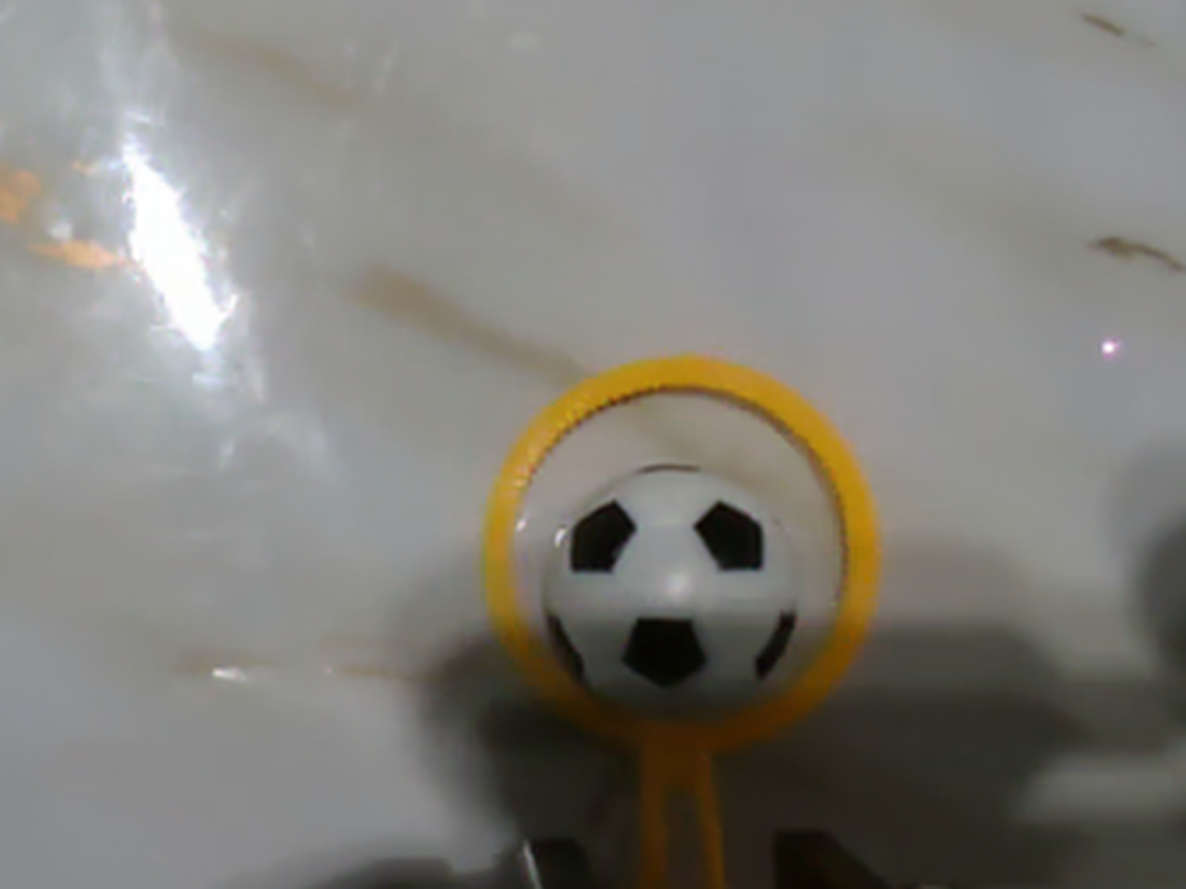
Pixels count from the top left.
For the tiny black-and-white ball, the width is 34 millimetres.
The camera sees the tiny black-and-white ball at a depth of 209 millimetres.
